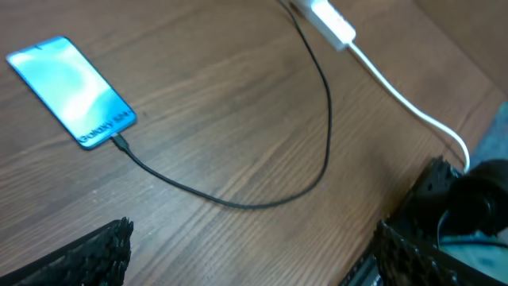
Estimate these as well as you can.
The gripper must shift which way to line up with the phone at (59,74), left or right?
Left.
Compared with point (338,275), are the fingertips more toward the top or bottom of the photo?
Top.
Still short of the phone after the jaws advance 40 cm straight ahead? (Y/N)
N.
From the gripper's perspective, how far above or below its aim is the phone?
Up 0.8 cm.
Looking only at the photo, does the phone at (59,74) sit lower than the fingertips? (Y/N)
N.
